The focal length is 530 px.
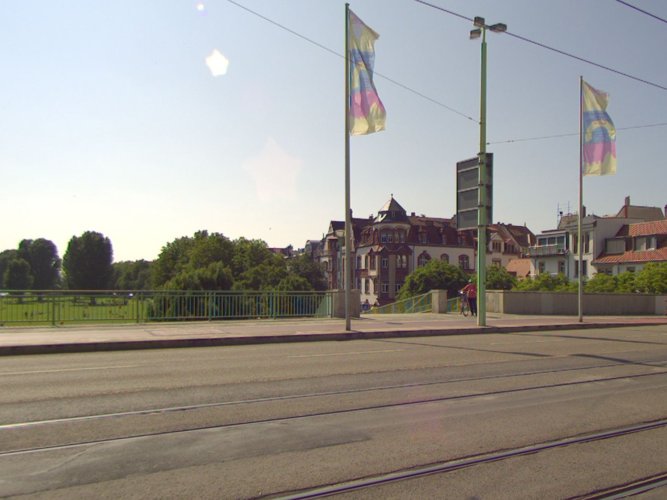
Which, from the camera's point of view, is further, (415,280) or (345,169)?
(415,280)

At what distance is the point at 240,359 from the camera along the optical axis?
33.7 ft

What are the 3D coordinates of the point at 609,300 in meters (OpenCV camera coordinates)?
(15.24, 2.68, 28.53)

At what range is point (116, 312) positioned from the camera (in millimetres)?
18110

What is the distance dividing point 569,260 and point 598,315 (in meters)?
40.7

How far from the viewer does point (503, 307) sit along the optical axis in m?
25.8

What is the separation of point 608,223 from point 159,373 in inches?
2376

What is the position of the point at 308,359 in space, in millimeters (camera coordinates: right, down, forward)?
(-471, 2025, 10192)

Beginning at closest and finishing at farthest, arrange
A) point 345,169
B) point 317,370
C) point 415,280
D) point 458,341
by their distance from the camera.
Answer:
point 317,370
point 458,341
point 345,169
point 415,280

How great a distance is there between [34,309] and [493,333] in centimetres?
1428

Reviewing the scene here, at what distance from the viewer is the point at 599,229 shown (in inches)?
2287

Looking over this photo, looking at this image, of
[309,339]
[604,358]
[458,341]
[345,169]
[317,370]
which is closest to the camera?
[317,370]

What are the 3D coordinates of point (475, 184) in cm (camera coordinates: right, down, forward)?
(524, -232, 1947)

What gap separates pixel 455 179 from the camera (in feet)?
68.8

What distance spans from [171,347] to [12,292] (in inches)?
285

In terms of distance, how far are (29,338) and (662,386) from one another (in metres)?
13.0

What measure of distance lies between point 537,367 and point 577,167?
15632 millimetres

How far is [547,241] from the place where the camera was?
6229 centimetres

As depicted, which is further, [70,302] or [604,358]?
[70,302]

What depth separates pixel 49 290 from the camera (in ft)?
56.6

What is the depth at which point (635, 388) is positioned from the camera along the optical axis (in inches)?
271

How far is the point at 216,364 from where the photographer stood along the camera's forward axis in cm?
975

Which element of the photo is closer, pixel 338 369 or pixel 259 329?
pixel 338 369
